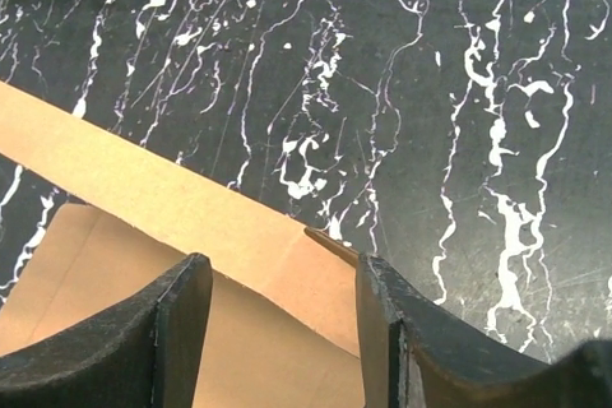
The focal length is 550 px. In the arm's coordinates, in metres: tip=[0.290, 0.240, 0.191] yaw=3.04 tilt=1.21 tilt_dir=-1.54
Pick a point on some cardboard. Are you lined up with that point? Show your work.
Cardboard: at (278, 393)
Spot straight below the gripper: (322, 291)
Offset right in the image: about -0.065 m
Offset up in the image: about -0.035 m
Image right, in the arm's axes = (cos(yaw), sin(yaw)) = (cos(3.04), sin(3.04)) = (-0.995, 0.101)
Image up, in the arm's axes = (-sin(yaw), cos(yaw)) = (-0.101, -0.995)
Move = offset right * image right + offset up * image up = -0.065 * (-0.995, 0.101) + (-0.035) * (-0.101, -0.995) = (0.068, 0.028) m
Goal = tip + move = (0.290, 0.240) + (0.068, 0.028) = (0.358, 0.268) m
Distance to move = sqrt(0.068^2 + 0.028^2) = 0.074 m
Lined up (within 0.02 m)? 0.074 >= 0.02, so no
